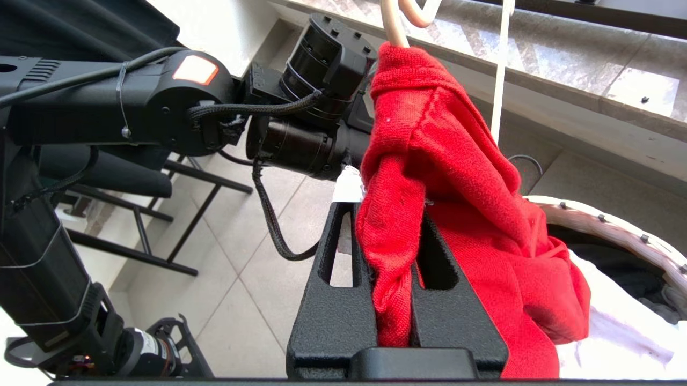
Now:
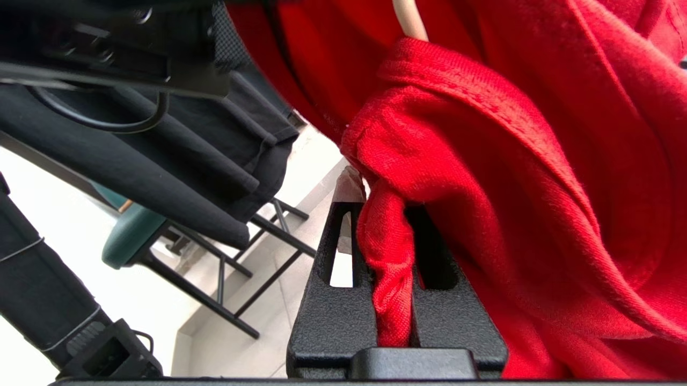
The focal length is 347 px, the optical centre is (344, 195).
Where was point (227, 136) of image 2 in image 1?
hidden
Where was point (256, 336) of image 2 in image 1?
[195, 274]
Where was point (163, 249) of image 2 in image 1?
[63, 215]
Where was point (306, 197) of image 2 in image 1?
hidden
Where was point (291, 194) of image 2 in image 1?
hidden
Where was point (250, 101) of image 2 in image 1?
[127, 39]
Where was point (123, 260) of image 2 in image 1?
hidden
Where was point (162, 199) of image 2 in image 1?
[64, 165]
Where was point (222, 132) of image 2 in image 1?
hidden
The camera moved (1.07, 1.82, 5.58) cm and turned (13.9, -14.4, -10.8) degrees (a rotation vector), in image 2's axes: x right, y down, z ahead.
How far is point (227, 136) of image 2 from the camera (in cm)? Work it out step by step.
Same point in image 1: hidden, so can't triangulate
Depth ≈ 64.0 cm
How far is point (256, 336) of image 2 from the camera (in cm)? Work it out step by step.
Same point in image 1: (195, 274)
Lens distortion: small
Without the rotation = (195, 274) rotated by (-13.9, 14.4, 10.8) degrees = (263, 337)
Parallax in x = 263 - 256 = 7 px, too small to triangulate
Depth ≈ 135.0 cm
